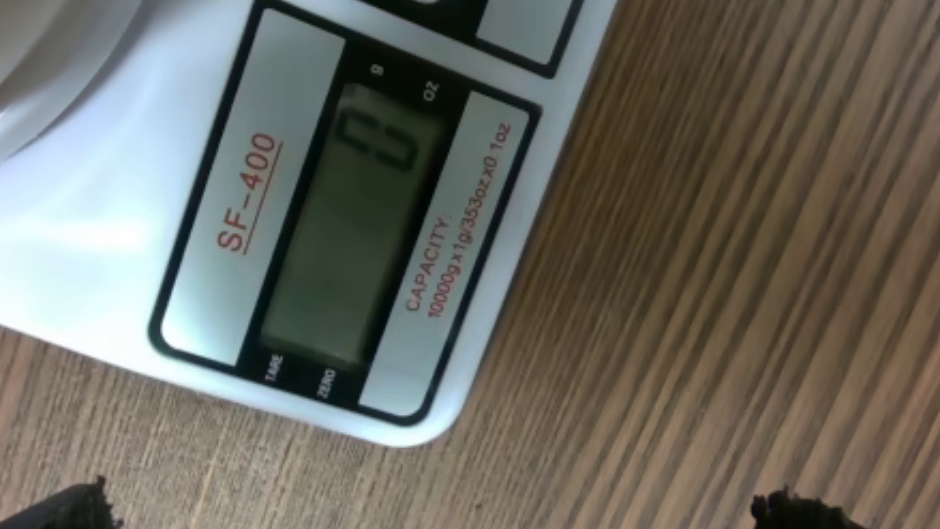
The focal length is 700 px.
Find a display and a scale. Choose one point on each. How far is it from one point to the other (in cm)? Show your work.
Display: pixel (350, 240), depth: about 13.1 cm
Scale: pixel (249, 234), depth: about 12.8 cm
Gap in the image plane: about 1.8 cm
Depth gap = 13.1 - 12.8 = 0.3 cm
Straight-line distance = sqrt(gap in the image plane^2 + depth gap^2) = sqrt(1.8^2 + 0.3^2) = 1.8 cm
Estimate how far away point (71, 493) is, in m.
0.088
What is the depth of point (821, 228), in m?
0.154
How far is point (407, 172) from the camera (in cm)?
13.1
